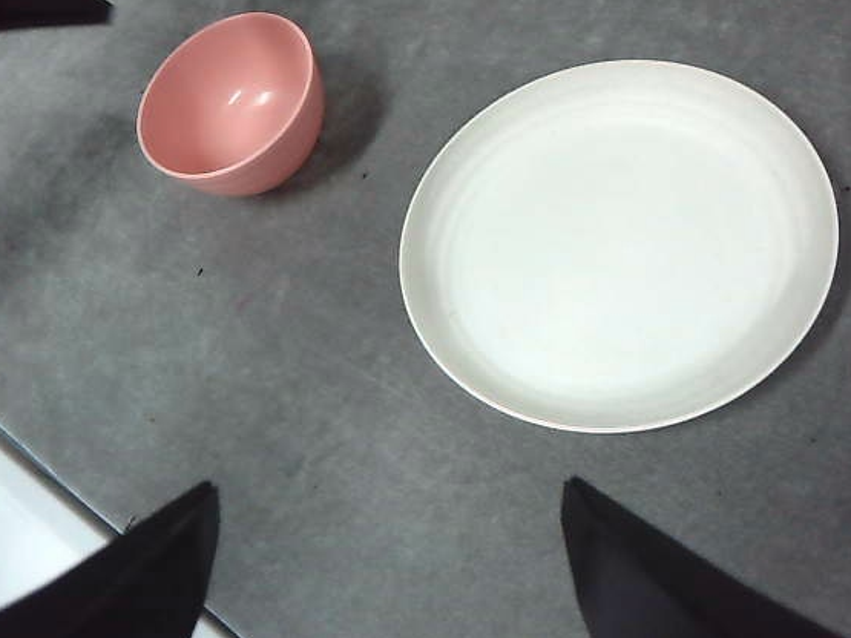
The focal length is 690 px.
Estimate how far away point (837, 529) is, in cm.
27.9
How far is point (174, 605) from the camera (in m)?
0.102
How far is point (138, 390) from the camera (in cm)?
42.5
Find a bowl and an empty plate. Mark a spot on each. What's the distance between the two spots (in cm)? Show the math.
Bowl: at (230, 105), depth ≈ 47.2 cm
Empty plate: at (621, 243), depth ≈ 35.2 cm
Difference in the image plane ≈ 25.1 cm
Depth difference = 47.2 − 35.2 = 12.0 cm
Straight-line distance = √(difference in the image plane² + depth difference²) = √(25.1² + 12.0²) = 27.8 cm
